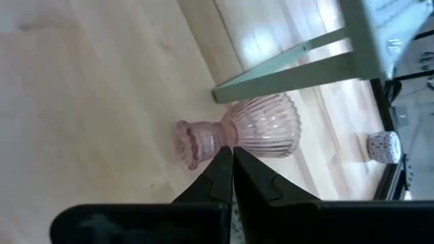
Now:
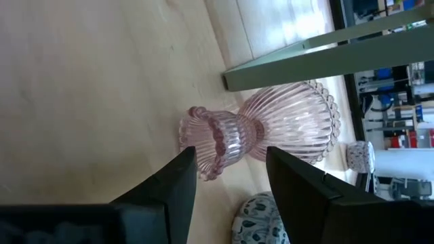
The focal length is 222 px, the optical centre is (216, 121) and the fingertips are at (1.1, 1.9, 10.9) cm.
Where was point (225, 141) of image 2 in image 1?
[198, 144]
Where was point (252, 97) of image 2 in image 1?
[231, 109]
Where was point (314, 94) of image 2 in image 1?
[281, 104]
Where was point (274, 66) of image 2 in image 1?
[251, 84]
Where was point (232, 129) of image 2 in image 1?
[206, 135]
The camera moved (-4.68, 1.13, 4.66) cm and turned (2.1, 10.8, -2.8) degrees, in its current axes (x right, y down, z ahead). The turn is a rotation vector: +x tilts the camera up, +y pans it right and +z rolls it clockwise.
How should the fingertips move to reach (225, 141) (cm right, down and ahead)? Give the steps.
In image 1: (198, 144)
Lens distortion: small
With the camera's turn undone = (198, 144) rotated by (-2.1, -10.8, 2.8) degrees = (153, 151)
Disparity in x = 153 - 225 = -72 px
Pixels from centre = 153 - 216 = -63 px
Depth = (focal length * move right - pixels from centre * move ahead) / disparity = (222 * (-4.68) - (-63) * 4.66) / (-72) = (-1038.96 - (-293.58)) / (-72) = -745.38 / (-72) = 10.4 cm
Right of the camera = (x - centre x) * depth / focal length = (225 - 216) * 10.4 / 222 = 0.4 cm
Down from the camera = (y - centre y) * depth / focal length = (141 - 121) * 10.4 / 222 = 0.9 cm
From the fingertips = (right, down, depth) - fingertips = (0.4, 0.9, 10.4) - (1.1, 1.9, 10.9) = (-0.7, -1.0, -0.5) cm
Between the fingers? maybe
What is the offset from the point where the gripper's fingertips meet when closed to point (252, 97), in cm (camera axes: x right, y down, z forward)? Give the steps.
In image 1: (231, 109)
Lens distortion: small
With the camera's turn undone = (231, 109) rotated by (-2.1, -10.8, 2.8) degrees = (189, 117)
Disparity in x = 189 - 252 = -63 px
Pixels from centre = 189 - 216 = -27 px
Depth = (focal length * move right - pixels from centre * move ahead) / disparity = (222 * (-4.68) - (-27) * 4.66) / (-63) = (-1038.96 - (-125.82)) / (-63) = -913.14 / (-63) = 14.5 cm
Right of the camera = (x - centre x) * depth / focal length = (252 - 216) * 14.5 / 222 = 2.4 cm
Down from the camera = (y - centre y) * depth / focal length = (97 - 121) * 14.5 / 222 = -1.6 cm
From the fingertips = (right, down, depth) - fingertips = (2.4, -1.6, 14.5) - (1.1, 1.9, 10.9) = (1.3, -3.5, 3.6) cm
Between the fingers? no
